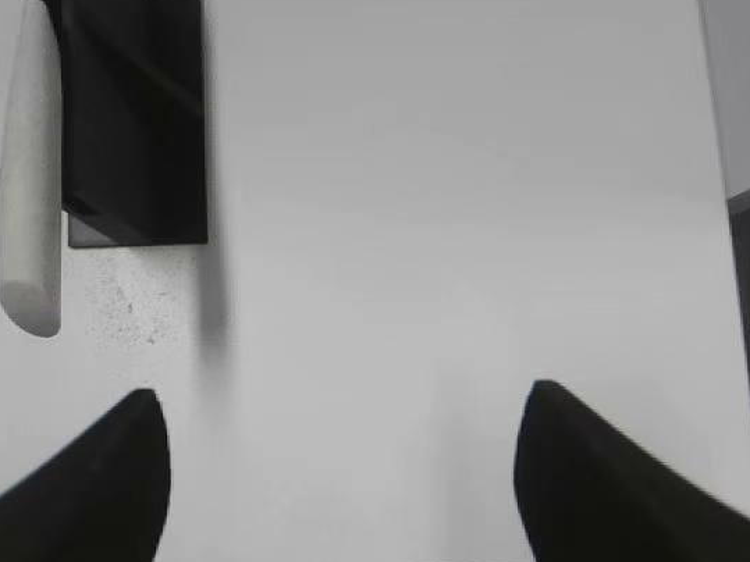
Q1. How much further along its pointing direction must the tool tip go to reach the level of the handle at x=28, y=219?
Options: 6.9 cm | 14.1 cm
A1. 14.1 cm

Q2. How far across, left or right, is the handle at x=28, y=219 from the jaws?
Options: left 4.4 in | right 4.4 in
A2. left 4.4 in

